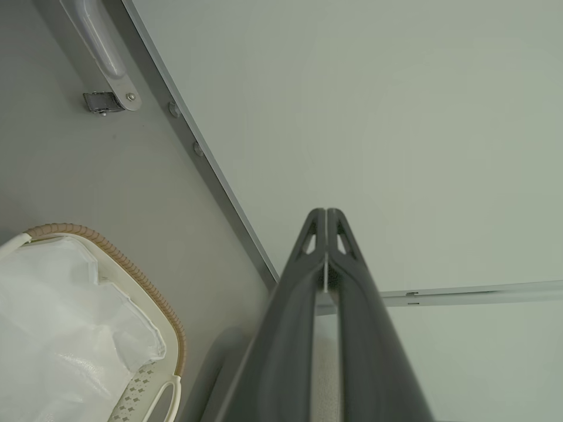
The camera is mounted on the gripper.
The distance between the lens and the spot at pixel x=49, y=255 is 36.2 centimetres.
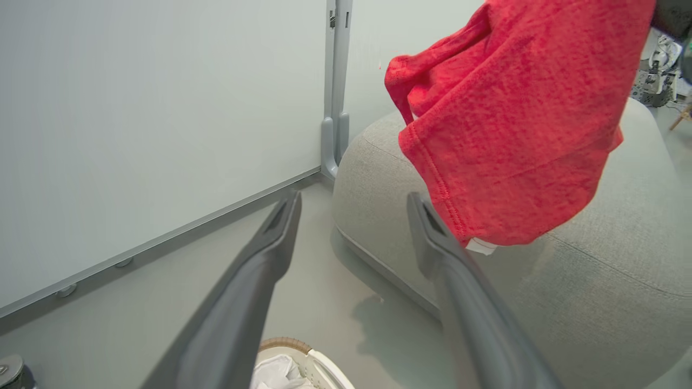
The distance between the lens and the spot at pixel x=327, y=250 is 67.8 centimetres.
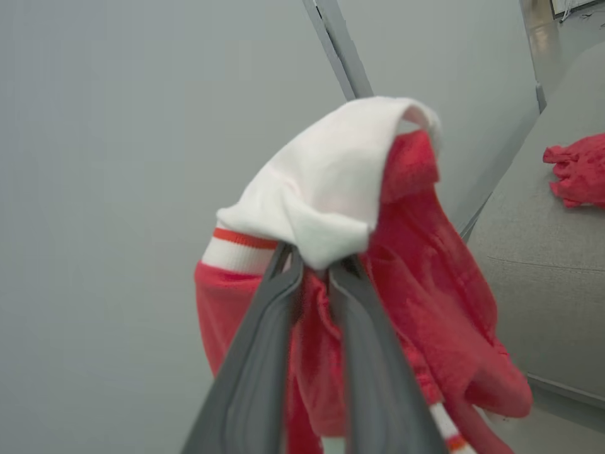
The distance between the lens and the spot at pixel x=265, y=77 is 52.6 centimetres.
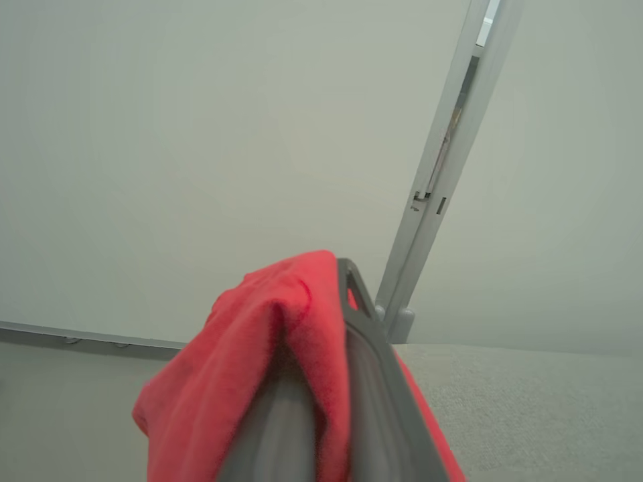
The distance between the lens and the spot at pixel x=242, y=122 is 54.7 centimetres.
